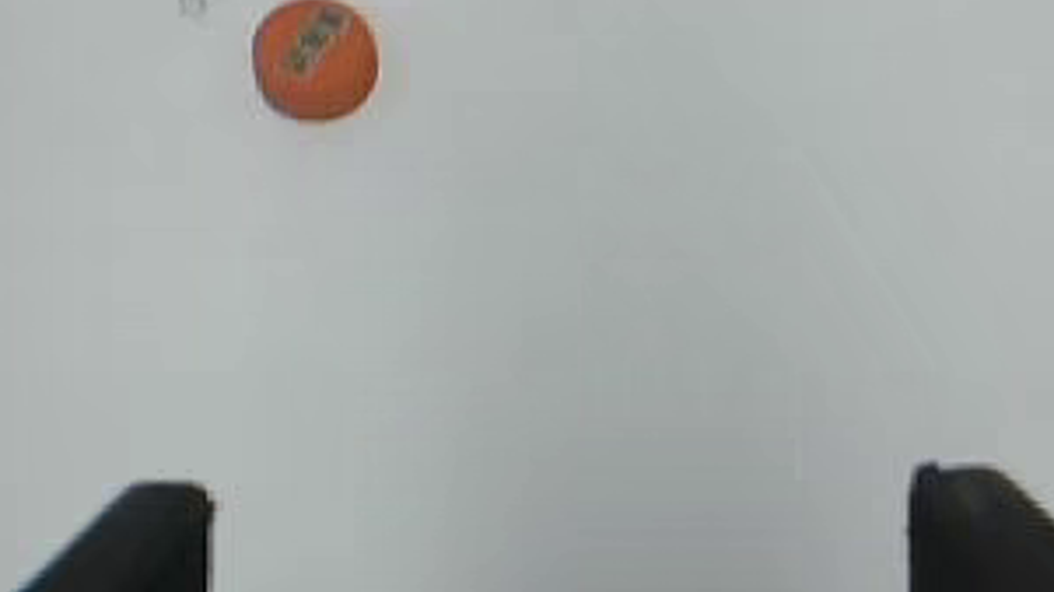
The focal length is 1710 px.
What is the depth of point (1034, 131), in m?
0.421
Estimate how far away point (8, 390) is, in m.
0.370
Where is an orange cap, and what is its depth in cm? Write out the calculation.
Position in the image: (309, 50)
Edges: (253, 57), (376, 57)
Size in pixels = 376 - 253 = 123 px
Physical size ≈ 2.8 cm
Distance from the camera = focal length · physical size / size in pixels = 1710 · 2.8 / 123 = 38.9 cm
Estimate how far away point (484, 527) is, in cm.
36.3
